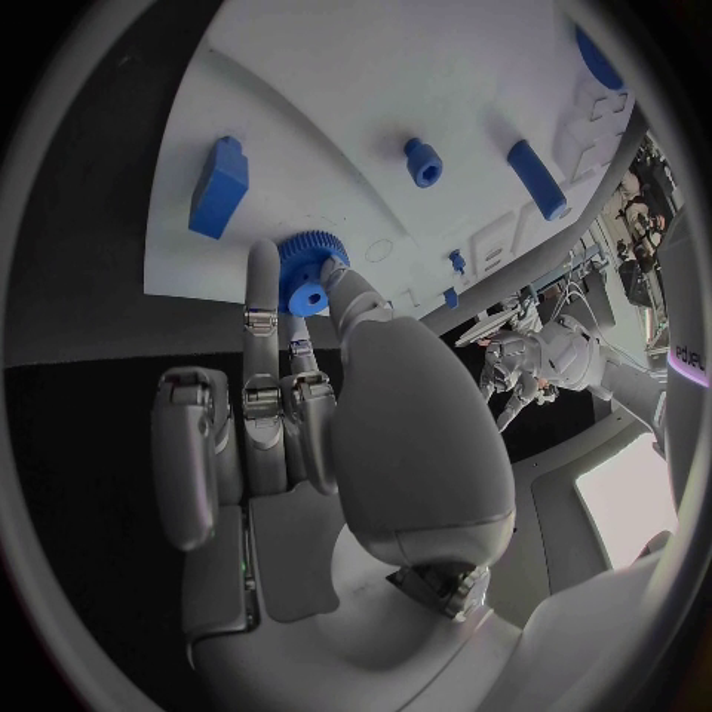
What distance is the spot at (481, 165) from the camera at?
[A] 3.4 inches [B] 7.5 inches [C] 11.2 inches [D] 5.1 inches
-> [A]
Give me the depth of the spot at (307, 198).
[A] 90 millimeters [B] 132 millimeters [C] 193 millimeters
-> [A]
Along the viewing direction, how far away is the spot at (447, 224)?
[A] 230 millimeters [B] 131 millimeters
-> [B]
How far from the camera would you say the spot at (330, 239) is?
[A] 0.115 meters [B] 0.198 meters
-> [A]
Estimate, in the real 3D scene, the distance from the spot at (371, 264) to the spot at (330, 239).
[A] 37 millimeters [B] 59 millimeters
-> [B]
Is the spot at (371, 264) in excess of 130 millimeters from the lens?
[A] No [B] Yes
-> [B]
